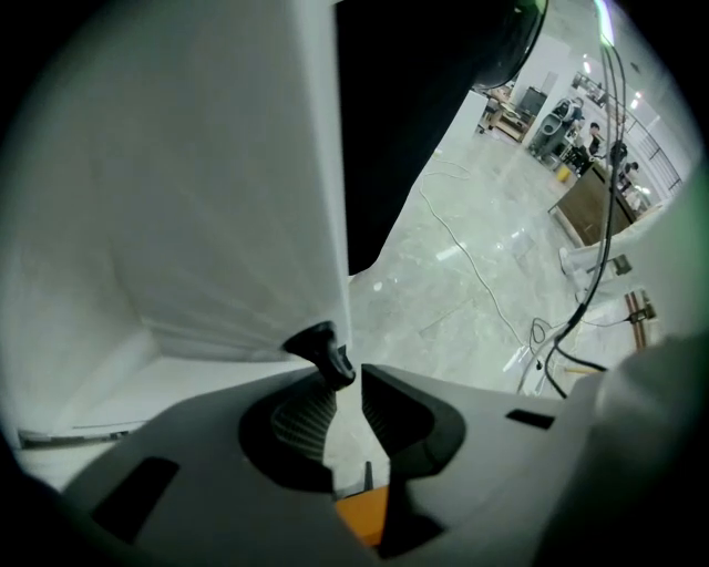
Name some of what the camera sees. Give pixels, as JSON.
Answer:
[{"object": "knob", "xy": [322, 352]}]

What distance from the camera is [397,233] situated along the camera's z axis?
56.0 cm
